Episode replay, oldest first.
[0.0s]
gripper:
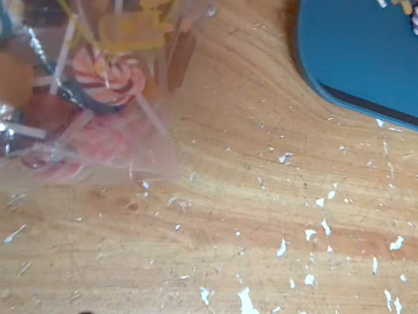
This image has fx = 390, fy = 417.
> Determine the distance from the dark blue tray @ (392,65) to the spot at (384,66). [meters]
They're about 0.007m apart.
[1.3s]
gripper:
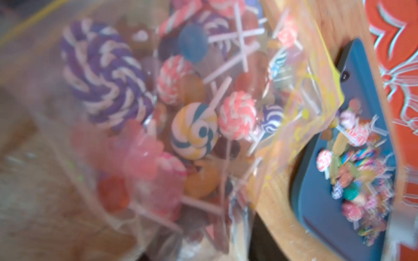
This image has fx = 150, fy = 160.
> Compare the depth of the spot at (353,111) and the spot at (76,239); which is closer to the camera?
That would be the spot at (76,239).
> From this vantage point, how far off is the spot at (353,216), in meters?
Around 0.216m.
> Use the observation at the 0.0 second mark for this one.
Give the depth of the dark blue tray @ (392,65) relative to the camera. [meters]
It's roughly 0.224m from the lens.
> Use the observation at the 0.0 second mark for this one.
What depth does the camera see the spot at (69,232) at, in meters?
0.177m or so.
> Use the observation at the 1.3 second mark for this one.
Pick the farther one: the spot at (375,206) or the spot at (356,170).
The farther one is the spot at (375,206).
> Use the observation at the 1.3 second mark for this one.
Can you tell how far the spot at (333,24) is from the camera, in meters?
Roughly 0.210m.
